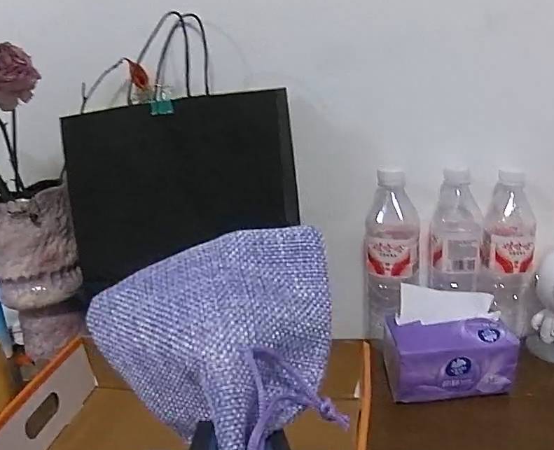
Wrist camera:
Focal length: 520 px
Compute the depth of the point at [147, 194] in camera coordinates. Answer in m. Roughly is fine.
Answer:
0.56
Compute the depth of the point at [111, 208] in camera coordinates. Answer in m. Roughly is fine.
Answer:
0.57
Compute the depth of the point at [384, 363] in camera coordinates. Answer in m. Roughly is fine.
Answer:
0.59
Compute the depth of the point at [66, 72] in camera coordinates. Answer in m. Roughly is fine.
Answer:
0.66
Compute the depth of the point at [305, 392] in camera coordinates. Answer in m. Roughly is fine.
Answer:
0.14
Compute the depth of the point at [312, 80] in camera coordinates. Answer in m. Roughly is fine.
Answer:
0.62
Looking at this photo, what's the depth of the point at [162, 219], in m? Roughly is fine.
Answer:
0.57
